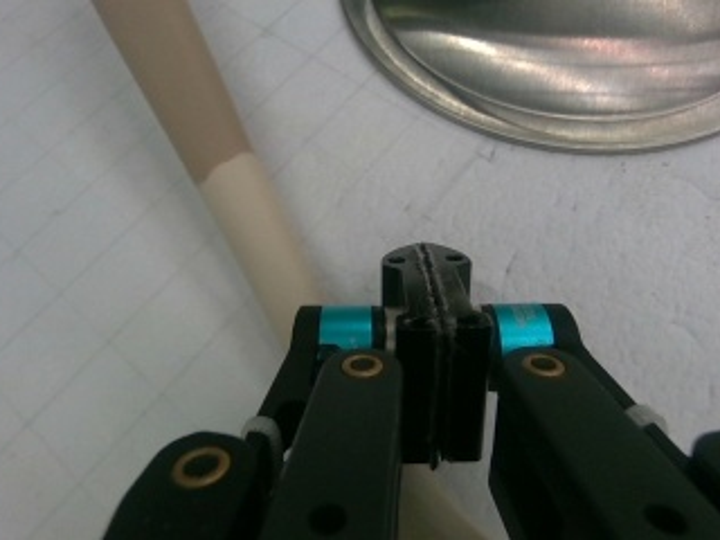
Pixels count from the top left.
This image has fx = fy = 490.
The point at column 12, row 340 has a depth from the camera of 11.8 centimetres.
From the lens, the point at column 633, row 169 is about 12.1 centimetres away.
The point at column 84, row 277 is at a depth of 12.3 centimetres.
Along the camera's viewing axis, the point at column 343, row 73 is 14.1 centimetres out.
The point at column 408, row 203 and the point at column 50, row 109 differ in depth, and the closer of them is the point at column 408, row 203.
